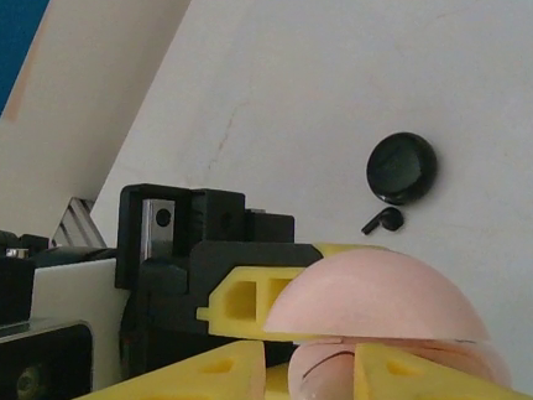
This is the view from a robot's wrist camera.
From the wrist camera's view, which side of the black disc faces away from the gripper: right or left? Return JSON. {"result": "right"}
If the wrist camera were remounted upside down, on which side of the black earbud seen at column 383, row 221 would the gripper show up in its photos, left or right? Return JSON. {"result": "right"}
